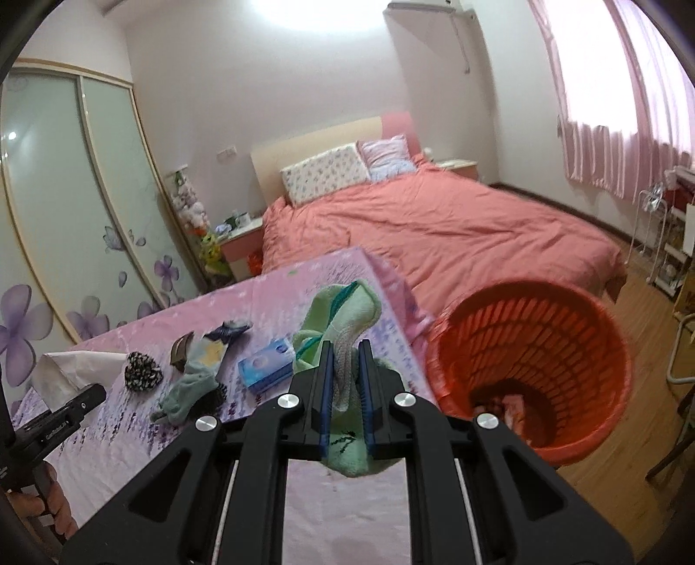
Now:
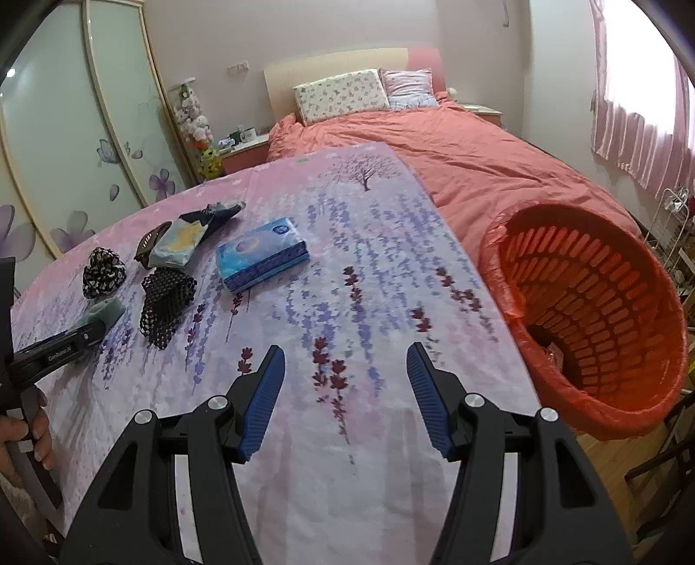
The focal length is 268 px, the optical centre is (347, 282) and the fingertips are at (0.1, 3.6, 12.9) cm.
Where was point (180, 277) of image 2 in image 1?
[215, 385]
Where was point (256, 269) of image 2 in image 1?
[268, 379]
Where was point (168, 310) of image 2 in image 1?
[208, 406]
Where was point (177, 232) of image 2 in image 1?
[204, 348]
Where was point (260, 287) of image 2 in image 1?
[272, 389]
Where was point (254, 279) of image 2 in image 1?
[268, 385]
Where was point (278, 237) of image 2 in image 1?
[280, 356]
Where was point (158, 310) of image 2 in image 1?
[199, 406]
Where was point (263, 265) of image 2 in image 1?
[272, 376]
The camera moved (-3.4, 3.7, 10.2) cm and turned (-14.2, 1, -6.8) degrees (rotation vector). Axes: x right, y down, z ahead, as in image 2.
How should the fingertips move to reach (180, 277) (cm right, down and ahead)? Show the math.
In image 1: (215, 385)
Lens distortion: too large to triangulate
Depth by eye ≈ 20.5 cm
Right of the camera ≈ -14.8 cm
Down from the camera ≈ -0.4 cm
Offset = (right, down, depth) − fingertips = (-14.8, -0.4, 20.5) − (0.1, 3.6, 12.9) = (-14.9, -4.0, 7.6) cm
If I closed now, would that point be between the fingertips? no
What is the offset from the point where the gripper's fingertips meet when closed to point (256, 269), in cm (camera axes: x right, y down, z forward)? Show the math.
In image 1: (268, 379)
Lens distortion: too large to triangulate
Depth by eye ≈ 19.8 cm
Right of the camera ≈ -7.0 cm
Down from the camera ≈ -1.0 cm
Offset = (right, down, depth) − fingertips = (-7.0, -1.0, 19.8) − (0.1, 3.6, 12.9) = (-7.1, -4.6, 6.9) cm
If I closed now, would that point be between the fingertips? no
